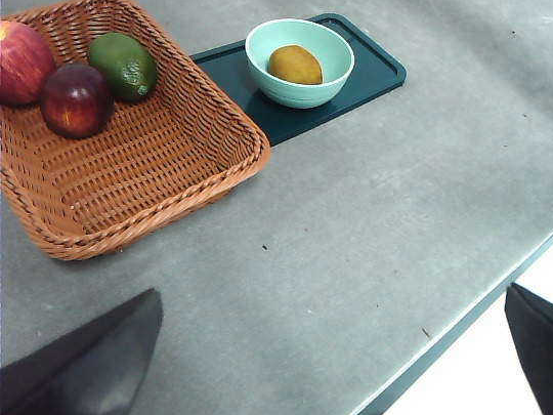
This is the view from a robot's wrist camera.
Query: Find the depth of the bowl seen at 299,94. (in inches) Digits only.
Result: 19.8
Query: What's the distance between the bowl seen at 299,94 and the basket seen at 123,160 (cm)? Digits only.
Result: 18.8
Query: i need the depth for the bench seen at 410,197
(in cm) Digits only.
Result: 48.8
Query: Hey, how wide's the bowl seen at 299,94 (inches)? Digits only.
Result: 4.7
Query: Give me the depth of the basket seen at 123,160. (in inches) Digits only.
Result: 17.4
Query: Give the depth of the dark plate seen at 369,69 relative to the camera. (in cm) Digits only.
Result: 61.1
